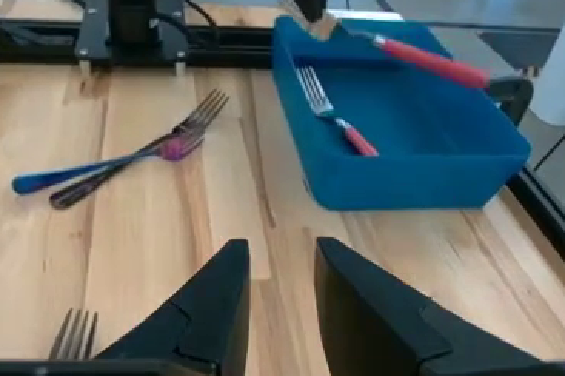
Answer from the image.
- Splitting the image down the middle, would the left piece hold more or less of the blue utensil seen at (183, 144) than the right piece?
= more
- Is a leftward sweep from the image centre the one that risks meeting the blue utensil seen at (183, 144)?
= yes
